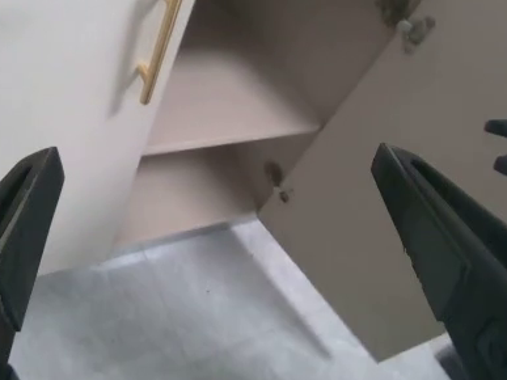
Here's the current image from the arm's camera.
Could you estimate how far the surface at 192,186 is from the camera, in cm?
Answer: 93.9 cm
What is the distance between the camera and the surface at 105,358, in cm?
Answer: 81.5 cm
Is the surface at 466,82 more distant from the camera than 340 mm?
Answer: Yes
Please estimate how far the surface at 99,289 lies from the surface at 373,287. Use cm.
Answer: 55.7 cm
